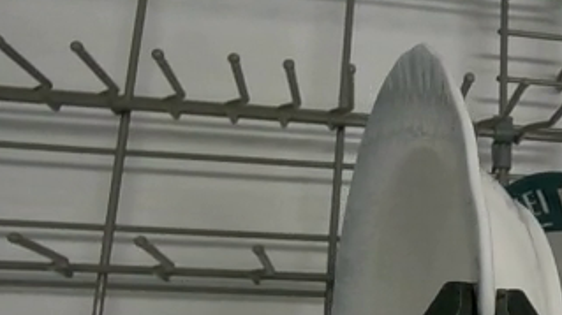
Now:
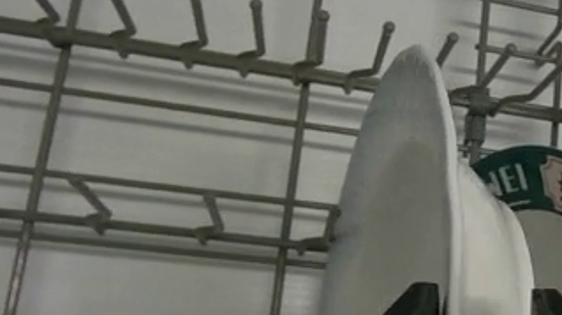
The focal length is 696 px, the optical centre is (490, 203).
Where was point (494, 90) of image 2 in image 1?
[517, 118]
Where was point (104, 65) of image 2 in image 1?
[160, 125]
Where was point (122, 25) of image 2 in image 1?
[173, 91]
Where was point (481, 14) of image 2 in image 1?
[500, 48]
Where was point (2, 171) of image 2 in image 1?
[77, 229]
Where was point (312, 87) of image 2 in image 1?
[347, 130]
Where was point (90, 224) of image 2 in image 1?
[156, 273]
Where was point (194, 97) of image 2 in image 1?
[241, 148]
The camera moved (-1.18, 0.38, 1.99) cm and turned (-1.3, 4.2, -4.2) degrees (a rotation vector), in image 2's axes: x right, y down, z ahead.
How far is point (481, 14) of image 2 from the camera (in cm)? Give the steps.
Same point in image 1: (500, 48)
Lens distortion: small
Without the rotation = (500, 48) rotated by (1.3, -4.2, 4.2) degrees = (461, 30)
Shift in x = 461 − 481 = -20 px
Pixels from centre = 461 − 490 = -29 px
Depth = (focal length × move right − pixels from centre × move ahead) ÷ shift = (696 × (-1.18) − (-29) × 1.99) ÷ (-20) = (-821.28 − (-57.71)) ÷ (-20) = -763.57 ÷ (-20) = 38.2 cm
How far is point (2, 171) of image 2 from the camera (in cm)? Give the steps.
Same point in image 1: (77, 229)
Lens distortion: too large to triangulate
Depth ≈ 32.3 cm
